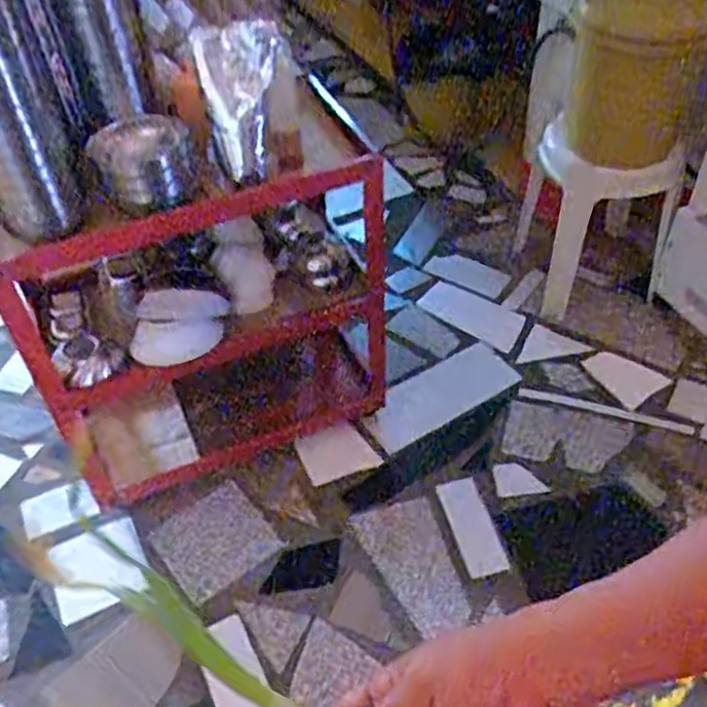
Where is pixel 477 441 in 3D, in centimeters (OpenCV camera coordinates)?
(27.6, 19.5, 166.1)

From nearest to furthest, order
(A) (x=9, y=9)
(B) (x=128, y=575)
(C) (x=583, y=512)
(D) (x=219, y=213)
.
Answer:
1. (A) (x=9, y=9)
2. (D) (x=219, y=213)
3. (B) (x=128, y=575)
4. (C) (x=583, y=512)

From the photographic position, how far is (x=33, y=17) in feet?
3.575

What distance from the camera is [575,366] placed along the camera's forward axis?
183.5 cm

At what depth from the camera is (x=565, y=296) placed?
1993mm

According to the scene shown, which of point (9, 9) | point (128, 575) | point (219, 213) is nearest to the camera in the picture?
point (9, 9)

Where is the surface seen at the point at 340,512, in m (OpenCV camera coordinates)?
(-0.028, 0.350, 1.651)

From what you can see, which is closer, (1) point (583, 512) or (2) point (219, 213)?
(2) point (219, 213)

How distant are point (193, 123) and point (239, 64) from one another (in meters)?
0.253

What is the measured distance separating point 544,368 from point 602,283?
262mm

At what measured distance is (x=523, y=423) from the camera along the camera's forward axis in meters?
1.686

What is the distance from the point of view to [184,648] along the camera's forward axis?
56.13 inches

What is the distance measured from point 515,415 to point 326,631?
638 mm

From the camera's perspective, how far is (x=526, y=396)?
1.802 metres

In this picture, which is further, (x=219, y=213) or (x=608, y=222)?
(x=608, y=222)

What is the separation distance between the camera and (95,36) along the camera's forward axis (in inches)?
45.35

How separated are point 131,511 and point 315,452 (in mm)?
407

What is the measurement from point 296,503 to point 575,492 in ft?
2.055

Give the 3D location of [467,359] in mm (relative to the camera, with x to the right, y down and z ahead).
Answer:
(290, 15, 1908)

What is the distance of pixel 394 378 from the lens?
175.1 cm

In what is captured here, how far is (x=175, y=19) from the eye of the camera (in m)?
1.470

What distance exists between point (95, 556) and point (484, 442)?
846 millimetres
